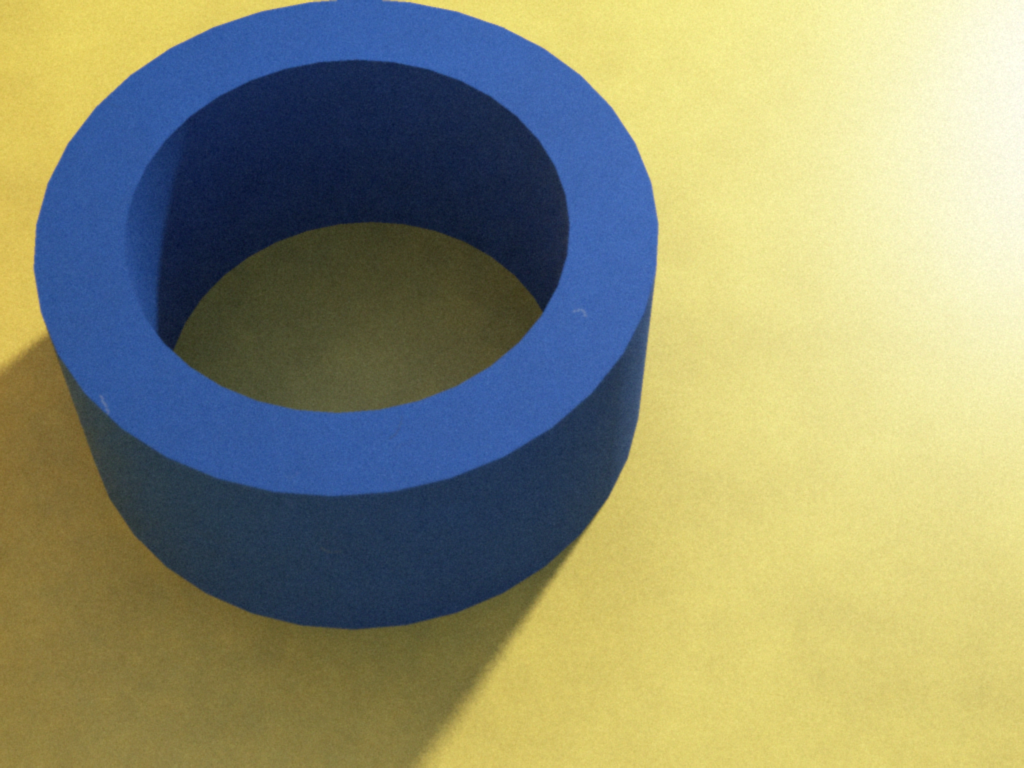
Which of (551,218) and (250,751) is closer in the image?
(250,751)

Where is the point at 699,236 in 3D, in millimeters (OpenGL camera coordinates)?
(38, 30, -377)

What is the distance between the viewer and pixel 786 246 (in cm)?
37.6

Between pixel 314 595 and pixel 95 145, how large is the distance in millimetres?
88

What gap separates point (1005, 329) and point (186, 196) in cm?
16.1

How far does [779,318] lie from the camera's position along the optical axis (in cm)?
36.6

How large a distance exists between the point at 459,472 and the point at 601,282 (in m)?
0.04

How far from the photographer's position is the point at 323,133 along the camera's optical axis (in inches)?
13.94

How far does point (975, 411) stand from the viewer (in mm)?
355

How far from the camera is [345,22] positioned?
0.34 m

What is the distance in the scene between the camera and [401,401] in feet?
1.16

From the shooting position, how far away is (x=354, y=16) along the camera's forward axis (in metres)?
0.34

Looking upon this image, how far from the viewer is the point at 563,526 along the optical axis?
330 millimetres

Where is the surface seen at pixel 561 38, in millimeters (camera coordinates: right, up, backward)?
(11, 76, -406)

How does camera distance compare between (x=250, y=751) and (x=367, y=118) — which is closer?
(x=250, y=751)

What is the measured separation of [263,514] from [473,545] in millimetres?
37

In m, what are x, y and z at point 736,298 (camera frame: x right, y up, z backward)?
(0.045, 0.017, -0.369)

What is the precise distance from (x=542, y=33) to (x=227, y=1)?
0.231 ft

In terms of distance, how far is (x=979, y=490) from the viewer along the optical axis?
34.5 centimetres

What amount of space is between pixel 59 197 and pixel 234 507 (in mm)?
66
